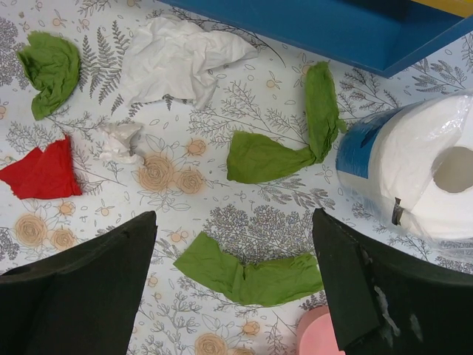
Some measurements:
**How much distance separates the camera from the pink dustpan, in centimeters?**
Roughly 31.2 centimetres from the viewpoint.

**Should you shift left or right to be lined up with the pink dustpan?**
My answer: right.

